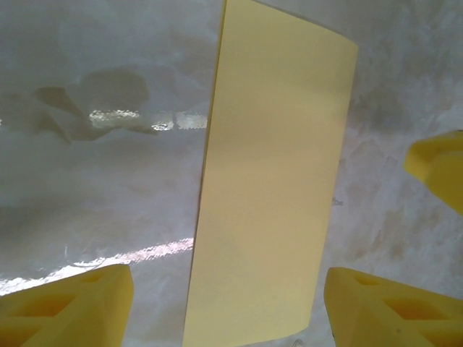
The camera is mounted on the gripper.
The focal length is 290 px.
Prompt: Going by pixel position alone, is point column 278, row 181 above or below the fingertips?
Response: Point column 278, row 181 appears above the fingertips in the photo.

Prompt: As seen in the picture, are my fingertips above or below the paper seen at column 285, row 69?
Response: The fingertips appear below the paper seen at column 285, row 69 in the picture.

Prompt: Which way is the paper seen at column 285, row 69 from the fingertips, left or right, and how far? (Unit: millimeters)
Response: Something like 30 mm to the right.

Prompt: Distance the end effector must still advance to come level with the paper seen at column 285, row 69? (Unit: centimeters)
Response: 9.5 cm forward.

